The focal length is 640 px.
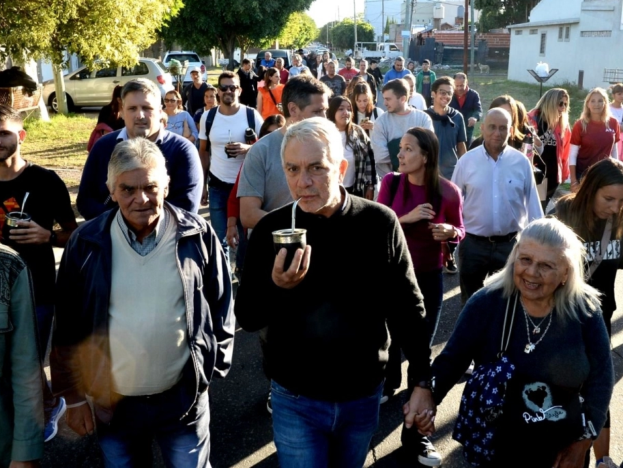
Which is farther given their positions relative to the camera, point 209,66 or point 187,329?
point 209,66

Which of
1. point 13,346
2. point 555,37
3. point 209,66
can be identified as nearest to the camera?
point 13,346

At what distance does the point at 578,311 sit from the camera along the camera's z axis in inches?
106

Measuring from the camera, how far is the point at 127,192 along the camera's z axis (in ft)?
8.66

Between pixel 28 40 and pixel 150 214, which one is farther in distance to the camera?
pixel 28 40

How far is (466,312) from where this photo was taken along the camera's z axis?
2818 mm

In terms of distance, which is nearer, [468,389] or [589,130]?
[468,389]

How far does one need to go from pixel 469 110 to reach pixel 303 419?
875 cm

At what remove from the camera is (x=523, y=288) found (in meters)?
2.70

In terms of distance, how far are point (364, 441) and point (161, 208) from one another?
129cm

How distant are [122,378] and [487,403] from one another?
1.49 m

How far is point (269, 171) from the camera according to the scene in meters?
4.26

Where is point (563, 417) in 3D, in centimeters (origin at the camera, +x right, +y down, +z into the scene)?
(102, 74, 257)

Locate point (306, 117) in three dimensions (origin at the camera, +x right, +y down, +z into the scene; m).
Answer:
(-0.03, -0.82, 4.50)

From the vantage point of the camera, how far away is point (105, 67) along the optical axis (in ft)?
35.9

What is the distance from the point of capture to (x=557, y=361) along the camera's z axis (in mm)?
2633

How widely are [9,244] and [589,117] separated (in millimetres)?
6331

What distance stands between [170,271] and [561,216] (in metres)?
2.69

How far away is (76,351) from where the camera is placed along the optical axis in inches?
103

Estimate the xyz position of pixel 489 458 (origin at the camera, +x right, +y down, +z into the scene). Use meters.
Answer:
(0.74, 0.93, 2.62)

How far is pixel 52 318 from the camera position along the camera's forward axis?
3.87m

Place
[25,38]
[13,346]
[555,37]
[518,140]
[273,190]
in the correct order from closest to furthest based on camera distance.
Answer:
[13,346], [273,190], [518,140], [25,38], [555,37]

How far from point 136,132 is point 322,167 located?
2.11 m
